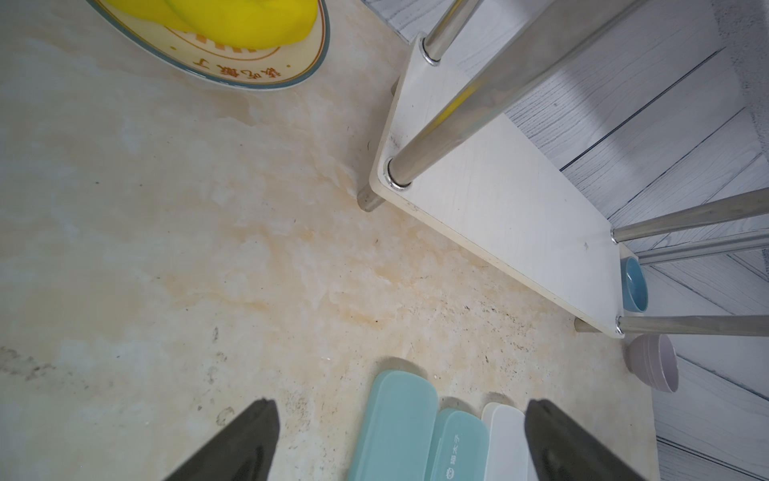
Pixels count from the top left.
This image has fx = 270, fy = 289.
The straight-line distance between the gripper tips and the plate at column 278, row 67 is 290 millimeters.
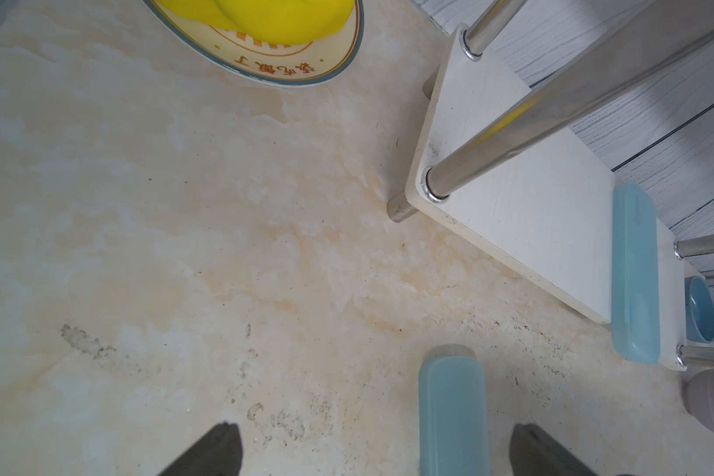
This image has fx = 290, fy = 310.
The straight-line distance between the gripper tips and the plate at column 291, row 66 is 281 millimeters.
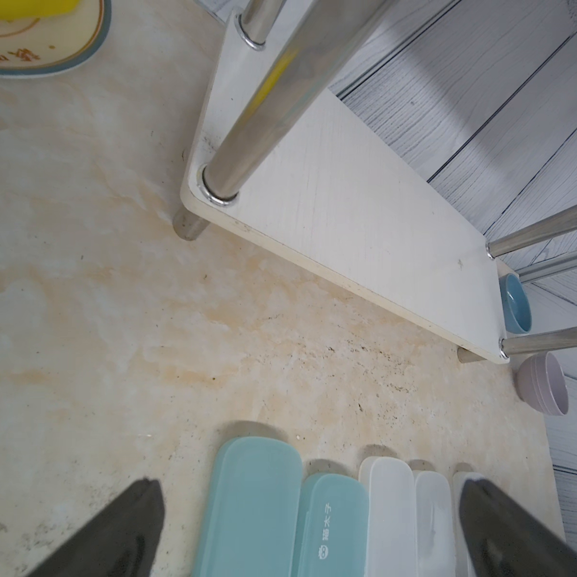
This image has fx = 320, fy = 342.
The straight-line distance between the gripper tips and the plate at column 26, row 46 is 307 millimeters.
